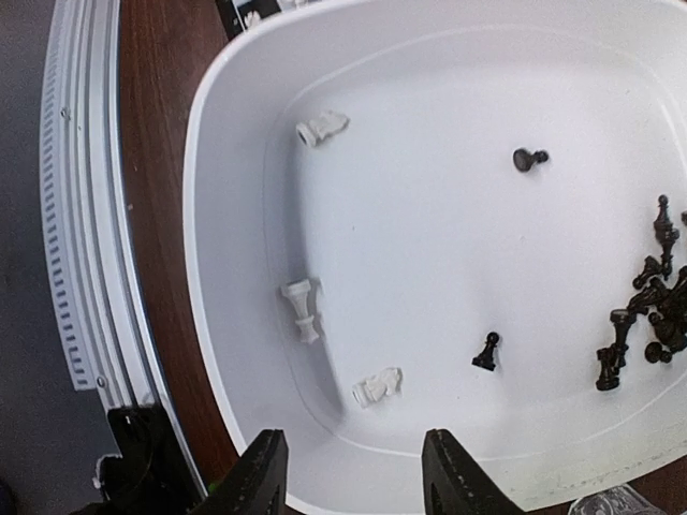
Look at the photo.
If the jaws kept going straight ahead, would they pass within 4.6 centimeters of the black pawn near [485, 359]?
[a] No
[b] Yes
a
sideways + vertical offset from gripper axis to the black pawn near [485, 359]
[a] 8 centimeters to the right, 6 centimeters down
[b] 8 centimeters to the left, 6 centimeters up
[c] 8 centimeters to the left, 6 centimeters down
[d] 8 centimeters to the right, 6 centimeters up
a
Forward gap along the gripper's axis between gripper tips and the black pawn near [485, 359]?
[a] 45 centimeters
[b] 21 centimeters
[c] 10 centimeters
c
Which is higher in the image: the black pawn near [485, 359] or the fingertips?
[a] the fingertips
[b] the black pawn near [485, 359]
b
